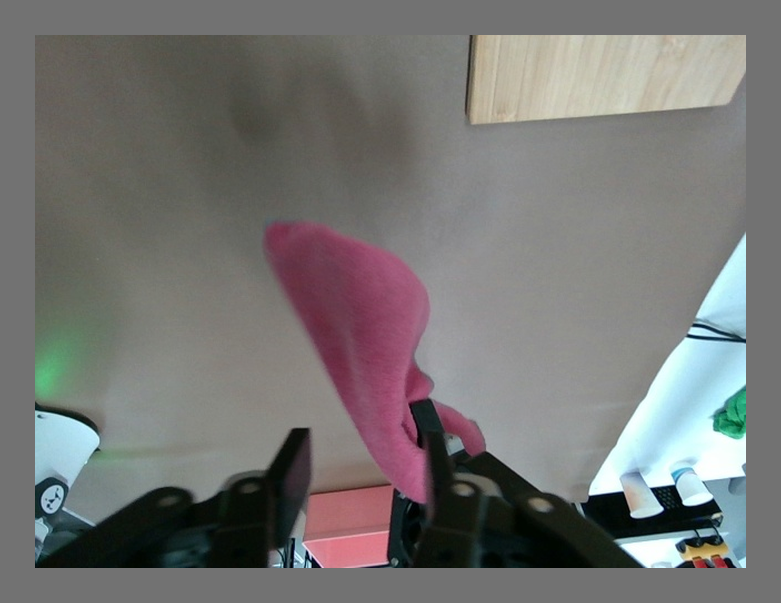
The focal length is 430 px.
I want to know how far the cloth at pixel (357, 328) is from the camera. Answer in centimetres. 20.3 cm.
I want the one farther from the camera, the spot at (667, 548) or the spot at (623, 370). The spot at (667, 548).
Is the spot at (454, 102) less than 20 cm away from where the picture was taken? No.
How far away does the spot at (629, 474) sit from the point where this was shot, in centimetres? 107.9 cm.
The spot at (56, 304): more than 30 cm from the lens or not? Yes.
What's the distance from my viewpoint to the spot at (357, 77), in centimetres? 35.2 cm.
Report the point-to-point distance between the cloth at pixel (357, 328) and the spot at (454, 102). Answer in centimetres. 26.4 cm.
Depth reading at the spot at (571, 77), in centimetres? 36.0 cm.
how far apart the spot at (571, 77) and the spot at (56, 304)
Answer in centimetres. 59.2 cm.
